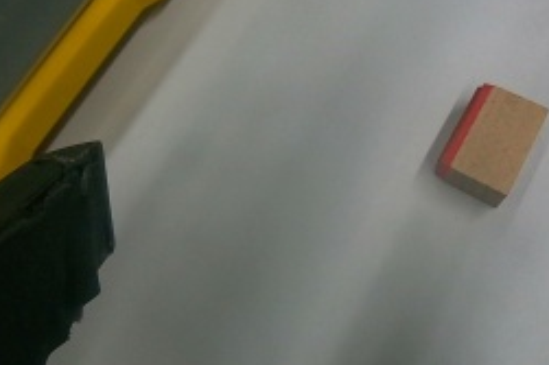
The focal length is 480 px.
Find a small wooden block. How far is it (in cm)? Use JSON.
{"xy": [497, 127], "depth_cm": 16.0}
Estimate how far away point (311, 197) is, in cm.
17.6
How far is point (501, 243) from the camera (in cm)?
16.0
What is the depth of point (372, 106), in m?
0.19
